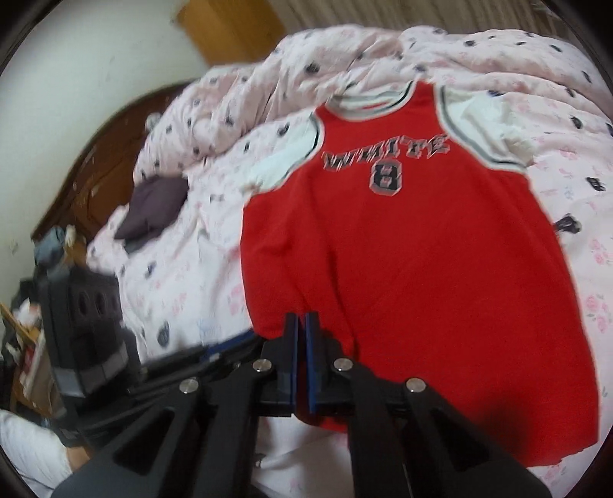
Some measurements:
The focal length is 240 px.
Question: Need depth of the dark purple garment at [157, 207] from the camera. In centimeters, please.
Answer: Maybe 43.9 centimeters.

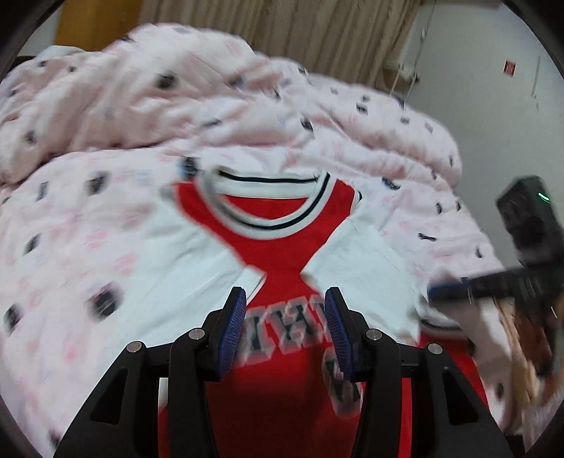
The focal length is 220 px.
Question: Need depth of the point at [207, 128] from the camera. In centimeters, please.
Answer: Maybe 25.2 centimeters.

